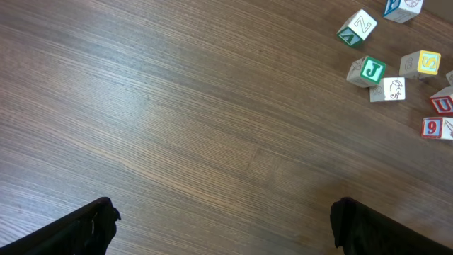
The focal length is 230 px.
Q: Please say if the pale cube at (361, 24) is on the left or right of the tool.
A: right
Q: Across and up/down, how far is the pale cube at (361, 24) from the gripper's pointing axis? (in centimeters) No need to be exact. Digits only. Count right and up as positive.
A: [18, 6]
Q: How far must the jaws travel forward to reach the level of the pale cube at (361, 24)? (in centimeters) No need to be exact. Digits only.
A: 26
